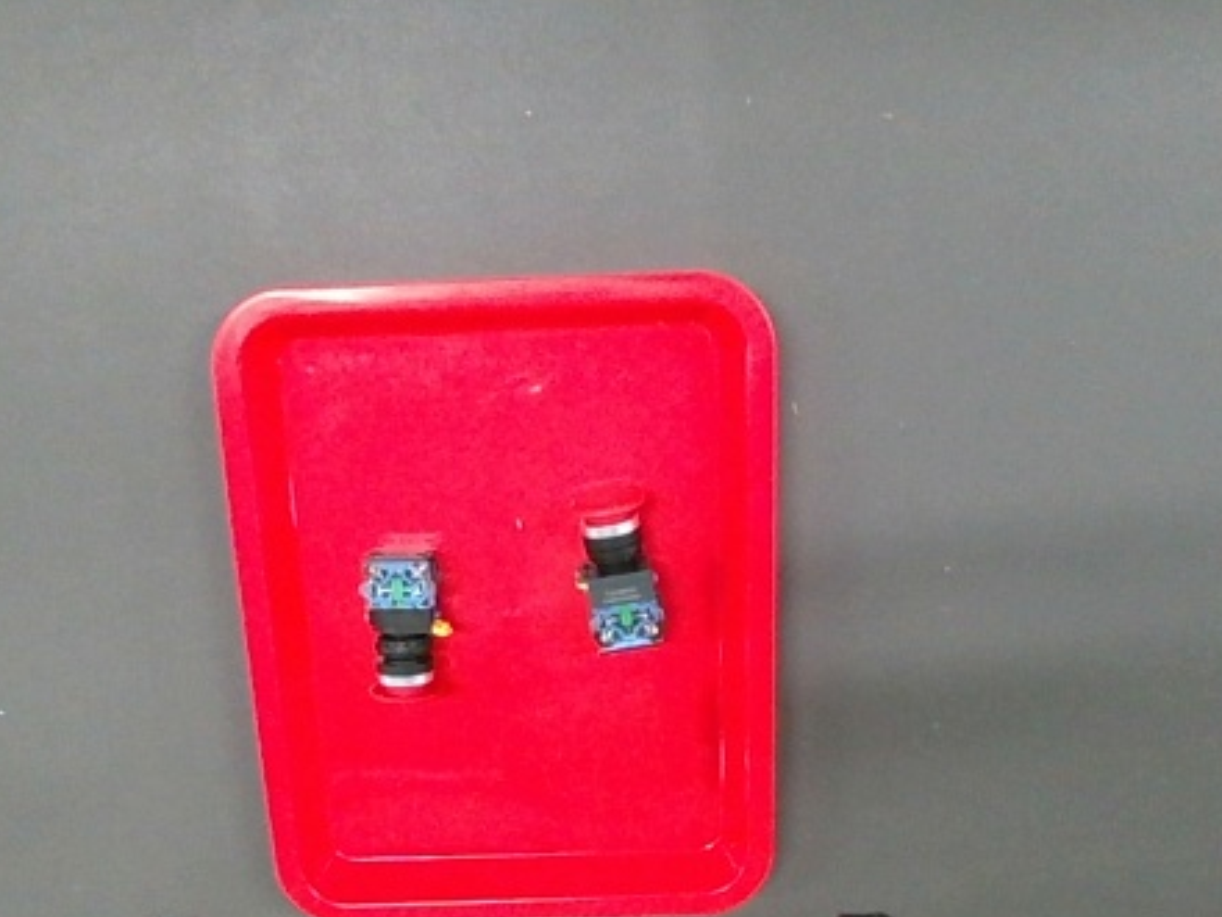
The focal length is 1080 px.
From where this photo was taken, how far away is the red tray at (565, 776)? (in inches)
23.1 in

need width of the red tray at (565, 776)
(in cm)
26.7 cm

